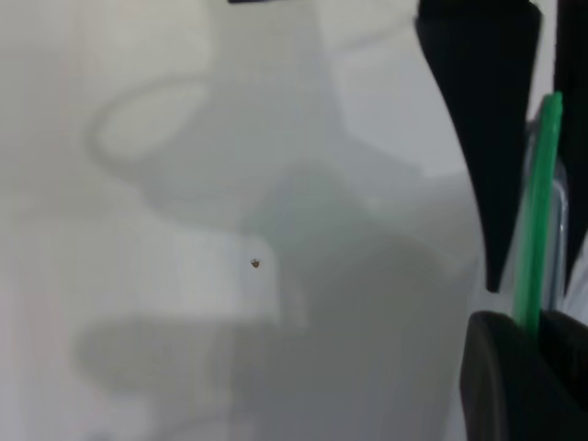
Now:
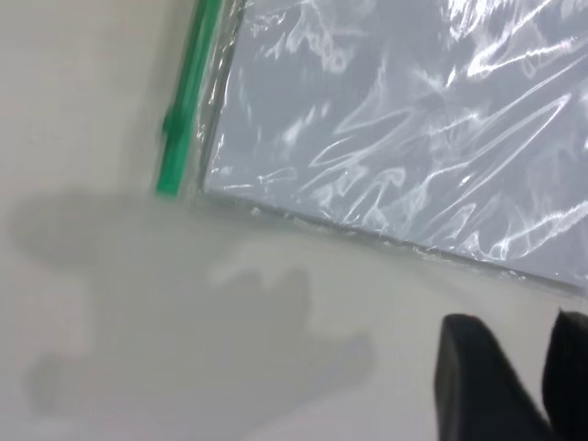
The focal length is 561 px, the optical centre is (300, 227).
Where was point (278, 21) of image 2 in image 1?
out of view
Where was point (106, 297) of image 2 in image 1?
out of view
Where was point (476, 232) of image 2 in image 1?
out of view
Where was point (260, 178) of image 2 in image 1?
out of view
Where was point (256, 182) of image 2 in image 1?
out of view
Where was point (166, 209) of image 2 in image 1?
out of view
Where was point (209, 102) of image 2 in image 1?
out of view
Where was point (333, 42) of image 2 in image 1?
out of view
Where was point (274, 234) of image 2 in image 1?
out of view
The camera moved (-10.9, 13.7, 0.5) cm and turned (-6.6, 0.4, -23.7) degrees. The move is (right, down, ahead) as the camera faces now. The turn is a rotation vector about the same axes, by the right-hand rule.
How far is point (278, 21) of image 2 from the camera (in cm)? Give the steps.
In image 1: out of view, so can't triangulate
Depth ~ 26.4 cm
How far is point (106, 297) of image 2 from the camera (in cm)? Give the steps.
In image 1: out of view, so can't triangulate
Depth ~ 24.7 cm
